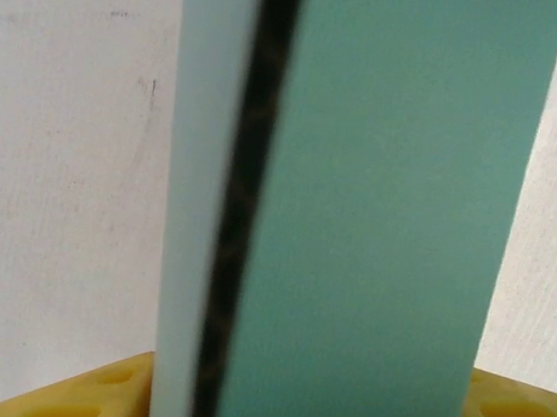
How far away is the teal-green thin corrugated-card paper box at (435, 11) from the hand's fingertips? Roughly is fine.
The gap between the jaw tips and the teal-green thin corrugated-card paper box at (435, 11) is about 7 cm.
